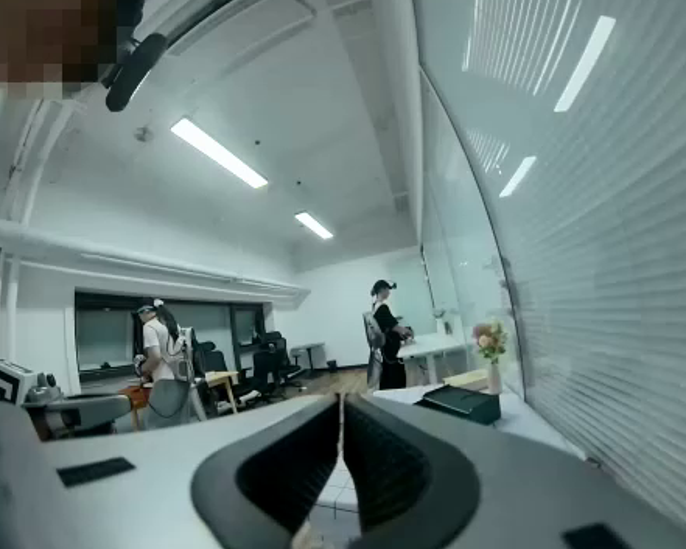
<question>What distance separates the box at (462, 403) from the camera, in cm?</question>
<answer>68.8cm</answer>
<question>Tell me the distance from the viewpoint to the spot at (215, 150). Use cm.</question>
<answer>196.6cm</answer>
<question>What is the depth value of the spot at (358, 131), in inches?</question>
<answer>113.2in</answer>
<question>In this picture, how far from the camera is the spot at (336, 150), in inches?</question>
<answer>125.2in</answer>
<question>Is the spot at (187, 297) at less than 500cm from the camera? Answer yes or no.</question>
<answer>Yes</answer>
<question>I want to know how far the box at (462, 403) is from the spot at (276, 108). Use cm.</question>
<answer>306.2cm</answer>
